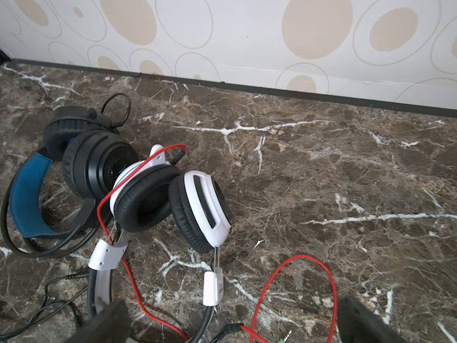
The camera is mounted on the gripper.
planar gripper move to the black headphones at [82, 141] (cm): left by 20, then up by 1
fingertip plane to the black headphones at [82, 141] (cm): 22
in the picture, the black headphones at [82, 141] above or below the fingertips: above
